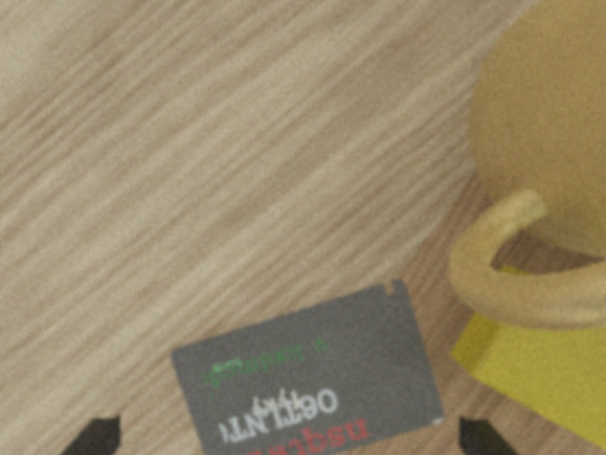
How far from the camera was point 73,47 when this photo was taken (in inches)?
5.65

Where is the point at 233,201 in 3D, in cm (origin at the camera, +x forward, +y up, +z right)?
(15.0, 0.9, -2.4)

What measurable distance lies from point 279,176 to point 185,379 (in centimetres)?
7.8

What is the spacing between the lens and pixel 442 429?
0.521 feet

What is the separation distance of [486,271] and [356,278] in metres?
0.06

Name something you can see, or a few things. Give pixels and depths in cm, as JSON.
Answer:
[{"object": "card", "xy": [308, 383], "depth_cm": 15.5}, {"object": "block", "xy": [565, 372], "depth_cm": 13.6}]

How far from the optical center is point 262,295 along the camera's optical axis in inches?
6.02

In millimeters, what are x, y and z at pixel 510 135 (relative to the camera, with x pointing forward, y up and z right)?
(123, 26, 57)

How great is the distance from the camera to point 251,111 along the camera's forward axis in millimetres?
147

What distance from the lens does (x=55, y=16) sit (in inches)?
5.61

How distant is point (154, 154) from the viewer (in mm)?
147

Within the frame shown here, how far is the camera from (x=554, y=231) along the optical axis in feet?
0.43

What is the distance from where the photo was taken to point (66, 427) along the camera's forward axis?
6.09 inches
